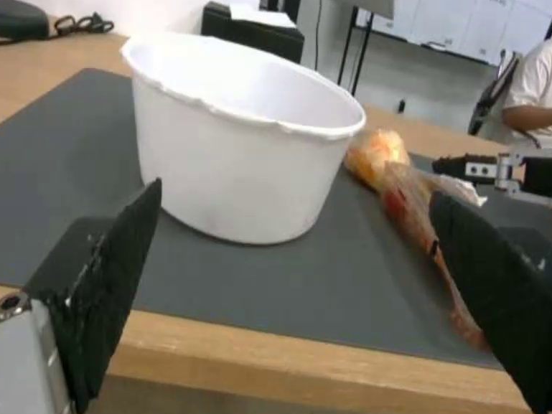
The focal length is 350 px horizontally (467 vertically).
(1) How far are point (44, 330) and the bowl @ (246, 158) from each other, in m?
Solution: 0.203 m
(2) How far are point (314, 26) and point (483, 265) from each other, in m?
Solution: 2.860 m
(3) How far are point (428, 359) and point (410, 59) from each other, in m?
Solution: 3.042 m
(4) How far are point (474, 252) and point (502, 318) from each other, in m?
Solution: 0.016 m
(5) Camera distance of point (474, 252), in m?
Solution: 0.105 m
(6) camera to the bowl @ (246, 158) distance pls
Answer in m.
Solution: 0.266 m
